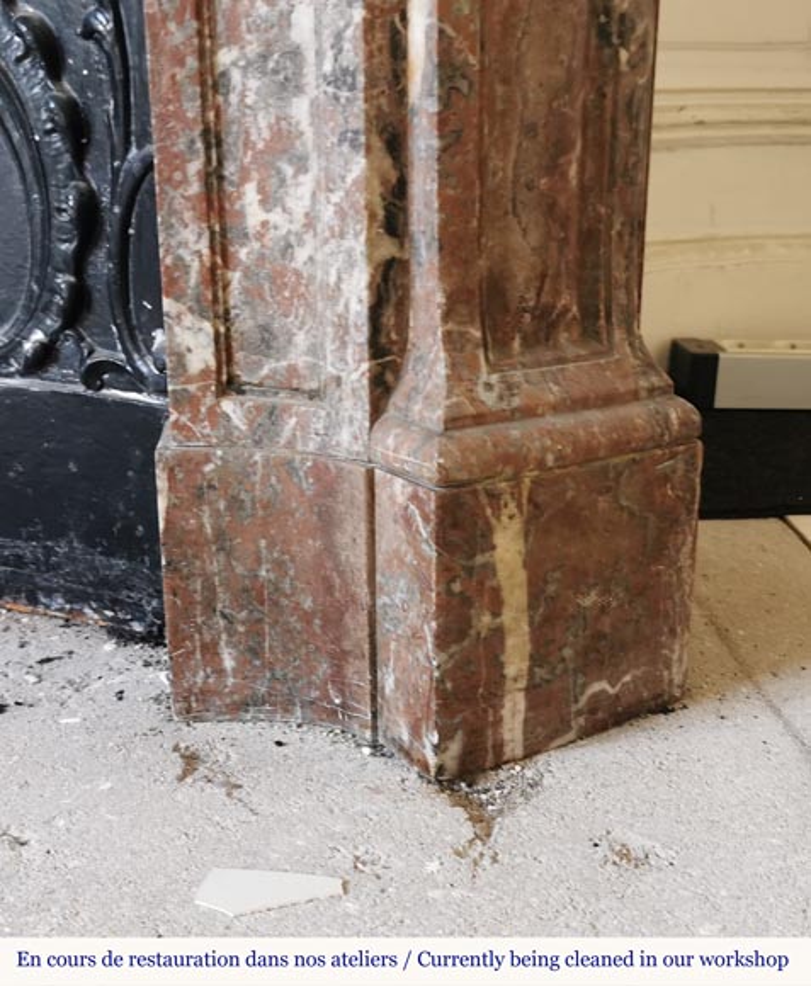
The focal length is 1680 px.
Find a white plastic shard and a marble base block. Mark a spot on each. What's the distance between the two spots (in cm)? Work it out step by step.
White plastic shard: pixel (262, 891), depth ~ 89.3 cm
Marble base block: pixel (533, 607), depth ~ 97.9 cm
Gap across the image ~ 20.9 cm
Depth gap = 97.9 - 89.3 = 8.6 cm
Straight-line distance = sqrt(gap across the image**2 + depth gap**2) = sqrt(20.9**2 + 8.6**2) = 22.6 cm
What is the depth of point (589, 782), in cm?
98.7
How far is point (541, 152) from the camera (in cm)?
94.4
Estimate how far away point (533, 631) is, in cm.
98.4
